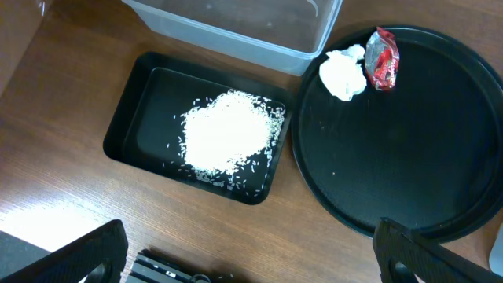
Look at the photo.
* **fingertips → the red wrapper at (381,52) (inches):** 16
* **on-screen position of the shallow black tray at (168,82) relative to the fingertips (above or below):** above
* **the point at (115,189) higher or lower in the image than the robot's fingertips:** higher
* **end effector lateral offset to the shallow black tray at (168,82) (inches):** 6 left
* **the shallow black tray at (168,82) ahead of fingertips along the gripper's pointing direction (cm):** 38
